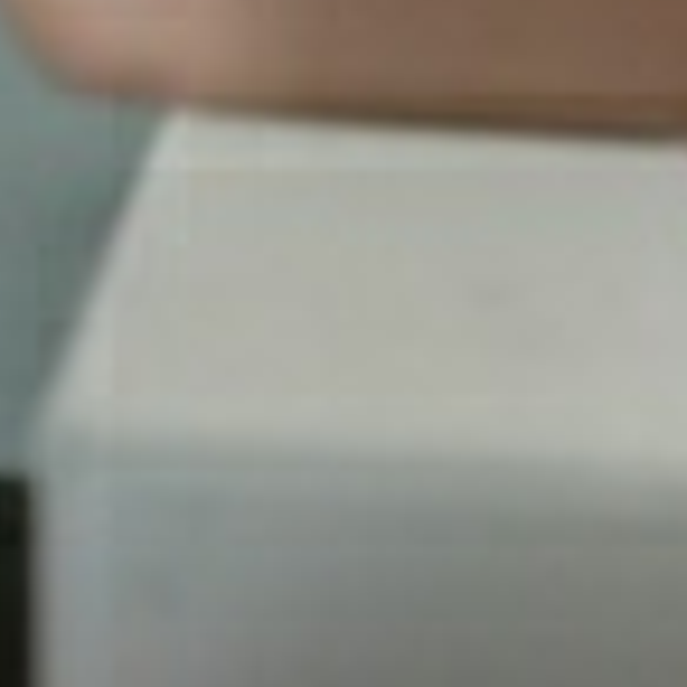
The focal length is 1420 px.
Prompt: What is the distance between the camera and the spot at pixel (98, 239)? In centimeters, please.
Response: around 30.6 cm

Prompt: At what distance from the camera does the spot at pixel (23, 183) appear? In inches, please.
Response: around 11.8 in

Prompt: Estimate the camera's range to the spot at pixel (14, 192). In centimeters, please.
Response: around 30.2 cm

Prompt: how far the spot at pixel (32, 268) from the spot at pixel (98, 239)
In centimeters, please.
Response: around 1.5 cm

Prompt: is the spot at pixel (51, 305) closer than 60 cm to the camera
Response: yes

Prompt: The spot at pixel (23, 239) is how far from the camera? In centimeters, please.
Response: around 30.5 cm

